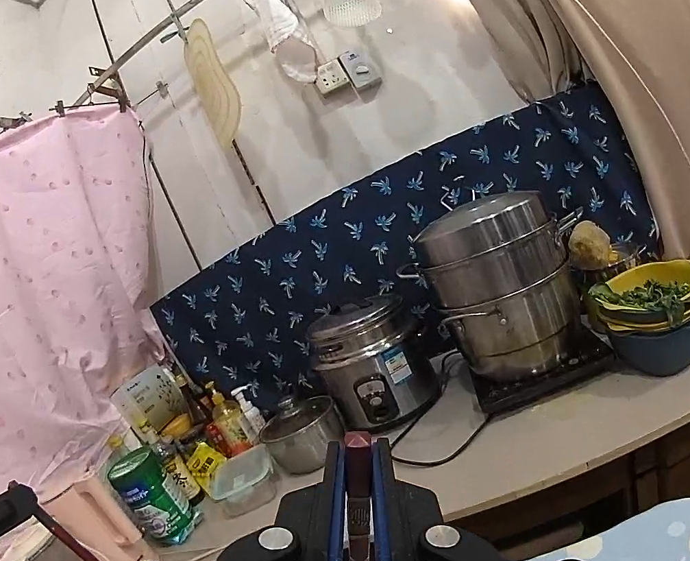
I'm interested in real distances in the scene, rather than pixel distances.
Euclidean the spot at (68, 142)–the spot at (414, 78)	40 inches
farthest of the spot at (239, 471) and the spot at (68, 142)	the spot at (68, 142)
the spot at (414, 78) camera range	44 inches
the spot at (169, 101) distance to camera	49 inches
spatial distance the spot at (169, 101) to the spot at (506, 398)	51 inches
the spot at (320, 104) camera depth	46 inches
